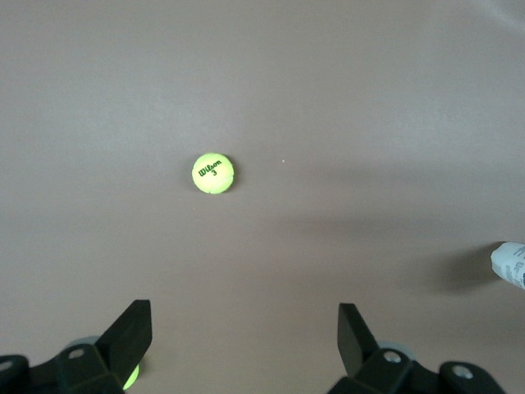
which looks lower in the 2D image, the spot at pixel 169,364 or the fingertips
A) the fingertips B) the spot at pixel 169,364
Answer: B) the spot at pixel 169,364
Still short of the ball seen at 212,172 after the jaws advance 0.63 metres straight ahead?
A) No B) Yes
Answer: A) No
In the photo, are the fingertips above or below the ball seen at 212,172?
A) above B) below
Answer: B) below
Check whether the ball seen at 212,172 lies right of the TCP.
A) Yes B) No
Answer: B) No
